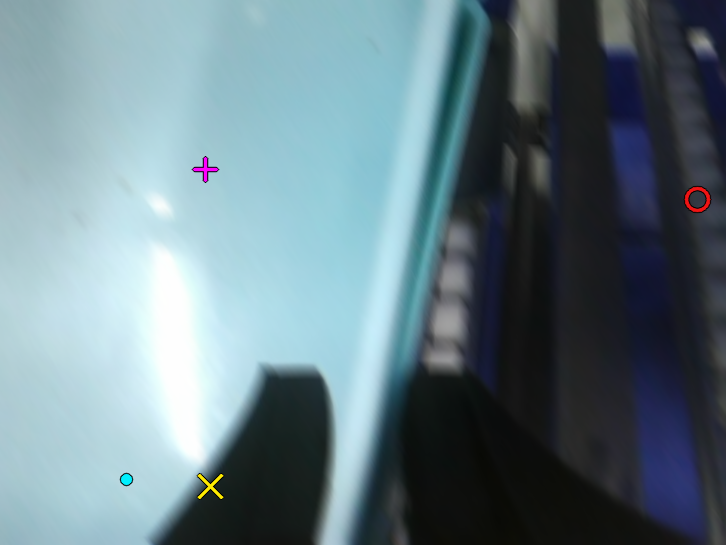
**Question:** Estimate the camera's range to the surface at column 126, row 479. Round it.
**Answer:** 0.18 m

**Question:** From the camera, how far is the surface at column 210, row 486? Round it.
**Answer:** 0.07 m

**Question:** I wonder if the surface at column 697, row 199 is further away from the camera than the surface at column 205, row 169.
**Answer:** yes

